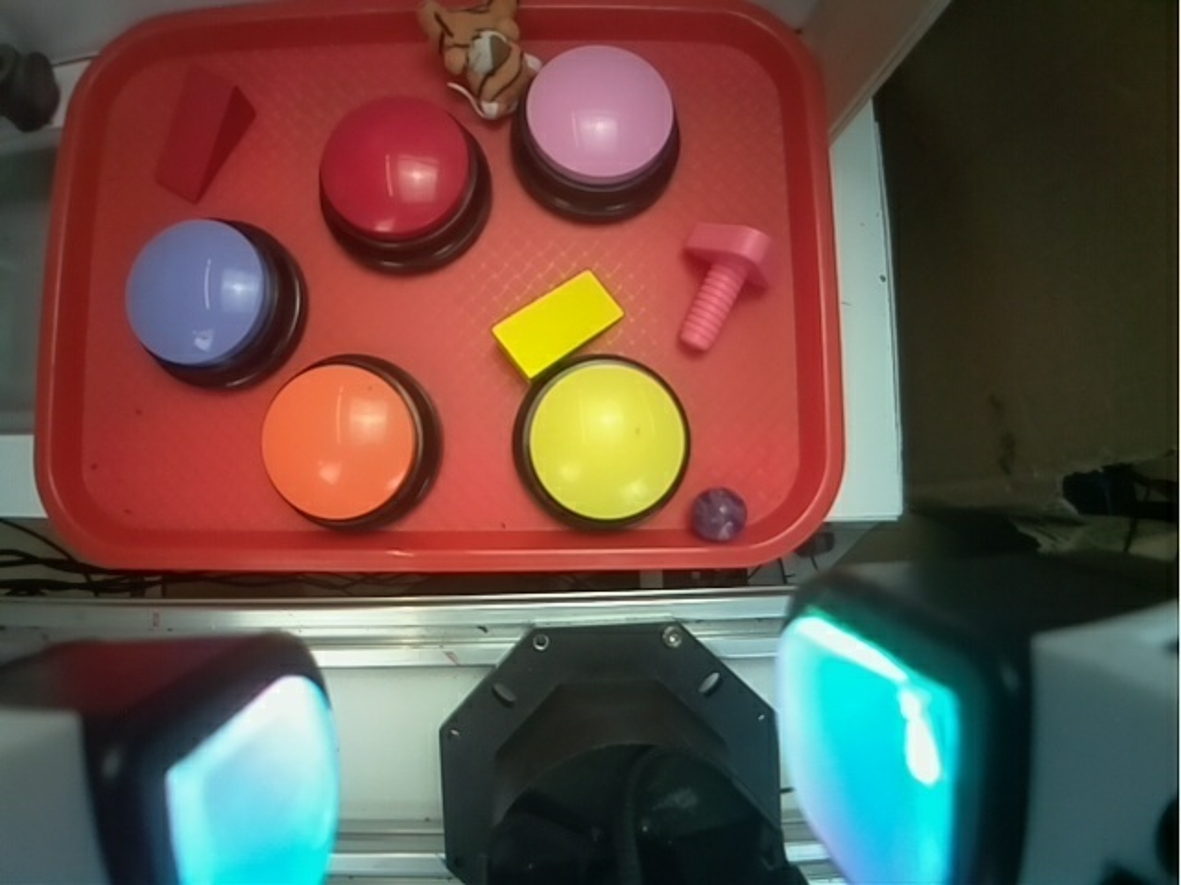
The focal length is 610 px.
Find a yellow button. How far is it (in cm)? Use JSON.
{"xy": [604, 439], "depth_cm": 27.9}
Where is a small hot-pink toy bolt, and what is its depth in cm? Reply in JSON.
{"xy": [716, 281], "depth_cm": 29.5}
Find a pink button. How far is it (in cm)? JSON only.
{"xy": [596, 122], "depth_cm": 28.9}
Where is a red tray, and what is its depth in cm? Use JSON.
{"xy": [111, 496], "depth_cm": 30.0}
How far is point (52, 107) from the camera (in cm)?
31.5
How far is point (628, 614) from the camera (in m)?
0.30
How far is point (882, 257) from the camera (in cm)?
32.6
